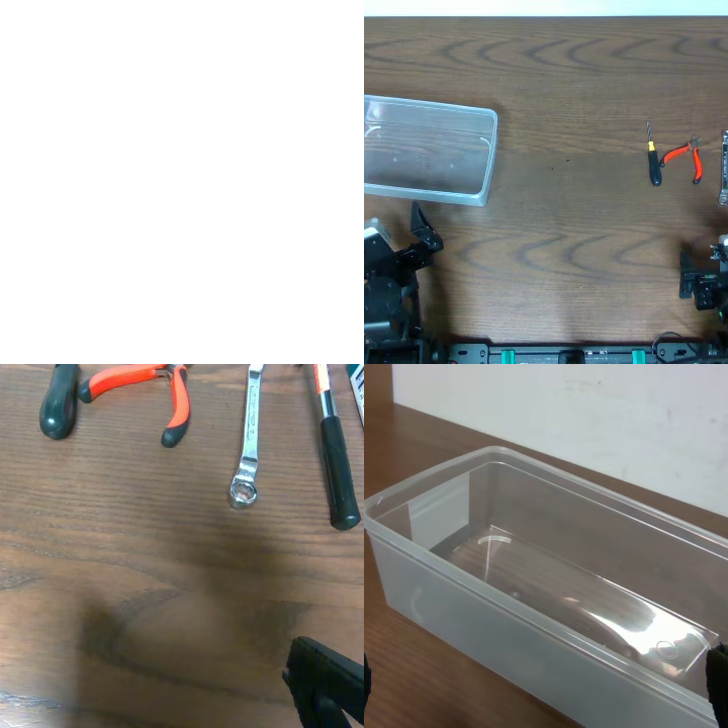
<question>How distant is the point at (195,431) from the hammer at (334,455)?</question>
<answer>roughly 9.6cm</answer>
<question>how far is the black-handled screwdriver at (58,405) from the wrench at (247,434) in real life</question>
<answer>roughly 13.8cm</answer>
<question>Give the depth of the hammer at (334,455) relative to the camera.</question>
<answer>roughly 24.4cm</answer>
<question>What distance separates the black-handled screwdriver at (58,405) from the camera?</question>
<answer>roughly 21.6cm</answer>
